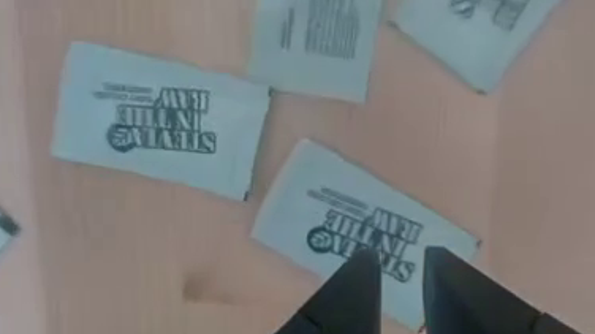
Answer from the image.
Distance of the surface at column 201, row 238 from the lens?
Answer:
0.162 m
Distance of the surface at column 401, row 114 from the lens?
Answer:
0.149 m
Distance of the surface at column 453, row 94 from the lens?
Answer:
0.146 m
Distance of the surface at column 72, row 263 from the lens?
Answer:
0.169 m
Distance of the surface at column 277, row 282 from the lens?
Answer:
0.161 m
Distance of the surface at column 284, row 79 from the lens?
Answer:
0.152 m
